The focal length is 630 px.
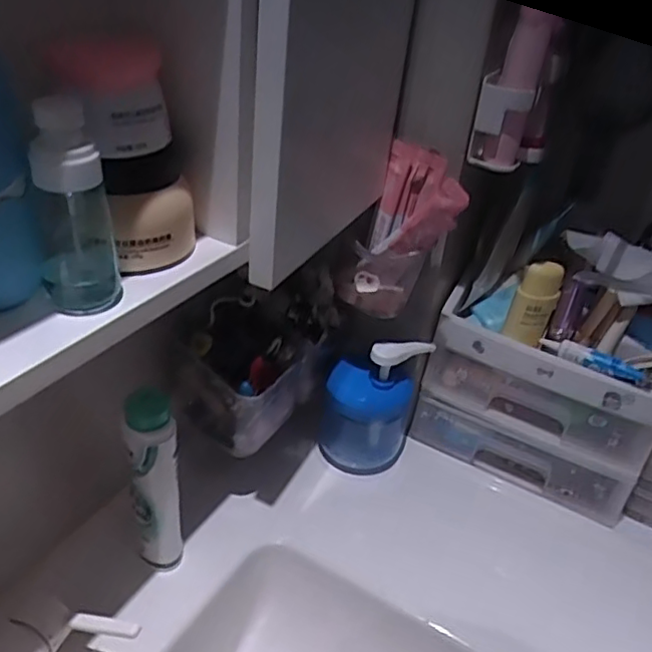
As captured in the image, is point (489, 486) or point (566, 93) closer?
point (566, 93)

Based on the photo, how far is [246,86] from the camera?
1.182ft

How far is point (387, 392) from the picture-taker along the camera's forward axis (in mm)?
625

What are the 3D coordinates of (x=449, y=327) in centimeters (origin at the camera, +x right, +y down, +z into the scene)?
(12.6, 0.2, 63.9)

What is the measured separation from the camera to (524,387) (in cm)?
62.9

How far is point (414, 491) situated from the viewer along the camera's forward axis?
66.9 centimetres

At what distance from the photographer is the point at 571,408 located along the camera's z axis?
61.5 centimetres

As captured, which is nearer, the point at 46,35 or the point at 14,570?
the point at 46,35

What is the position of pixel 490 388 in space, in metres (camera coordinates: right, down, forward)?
(0.171, 0.065, 0.654)

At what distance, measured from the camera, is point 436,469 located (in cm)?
68.4

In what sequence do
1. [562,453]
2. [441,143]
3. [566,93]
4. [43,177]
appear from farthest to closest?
1. [562,453]
2. [441,143]
3. [566,93]
4. [43,177]

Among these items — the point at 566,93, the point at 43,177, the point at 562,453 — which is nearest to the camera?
the point at 43,177

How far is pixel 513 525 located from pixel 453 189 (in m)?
0.36

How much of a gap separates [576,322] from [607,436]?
115mm

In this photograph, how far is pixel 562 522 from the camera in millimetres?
649

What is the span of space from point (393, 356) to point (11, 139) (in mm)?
387

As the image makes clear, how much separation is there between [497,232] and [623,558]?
351 mm

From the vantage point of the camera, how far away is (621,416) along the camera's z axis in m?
0.58

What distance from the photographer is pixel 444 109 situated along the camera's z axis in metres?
0.50

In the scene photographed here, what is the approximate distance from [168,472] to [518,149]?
0.40 meters

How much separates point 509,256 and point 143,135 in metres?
0.47

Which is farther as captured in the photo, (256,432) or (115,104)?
(256,432)

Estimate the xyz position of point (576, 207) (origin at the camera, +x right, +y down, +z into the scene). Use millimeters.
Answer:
(266, -126, 666)
